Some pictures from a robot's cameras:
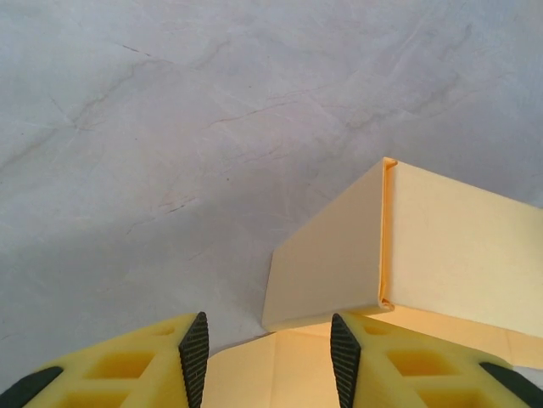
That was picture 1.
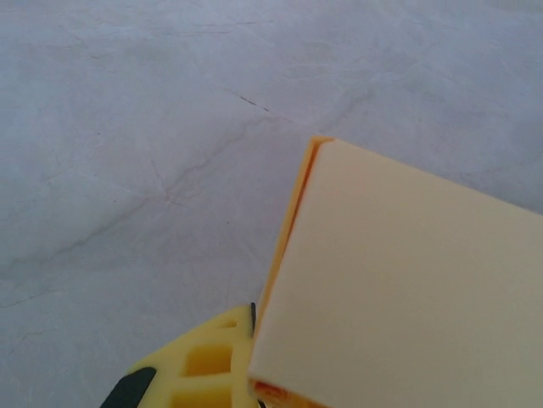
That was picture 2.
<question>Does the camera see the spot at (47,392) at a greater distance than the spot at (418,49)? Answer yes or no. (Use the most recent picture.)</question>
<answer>No</answer>
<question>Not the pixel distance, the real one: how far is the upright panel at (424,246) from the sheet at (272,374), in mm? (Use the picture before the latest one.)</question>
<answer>About 104 millimeters</answer>
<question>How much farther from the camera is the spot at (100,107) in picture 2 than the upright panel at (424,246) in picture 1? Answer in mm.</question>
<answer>88 millimeters</answer>
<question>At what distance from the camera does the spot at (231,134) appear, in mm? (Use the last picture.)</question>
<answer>About 172 millimeters</answer>
